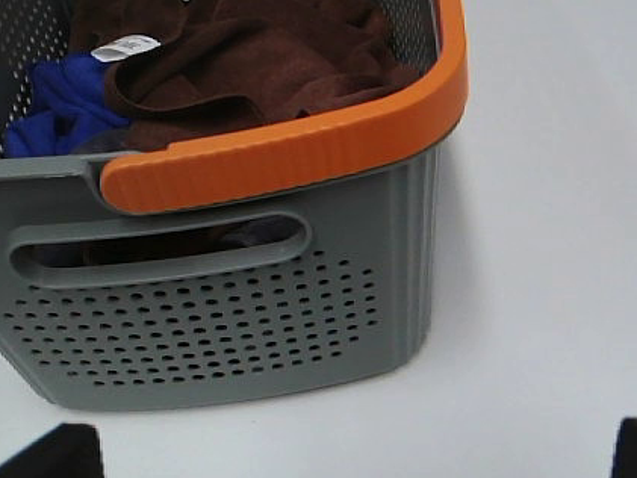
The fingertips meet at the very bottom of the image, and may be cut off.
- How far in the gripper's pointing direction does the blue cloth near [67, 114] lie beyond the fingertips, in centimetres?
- 37.1 cm
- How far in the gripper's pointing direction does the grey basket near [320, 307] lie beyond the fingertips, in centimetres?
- 22.9 cm
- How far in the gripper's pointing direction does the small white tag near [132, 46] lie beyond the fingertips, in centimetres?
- 35.5 cm
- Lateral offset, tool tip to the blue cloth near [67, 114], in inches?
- 6.8 in left
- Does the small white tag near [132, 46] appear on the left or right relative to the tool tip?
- Left
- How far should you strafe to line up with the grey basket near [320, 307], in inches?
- 0.5 in left
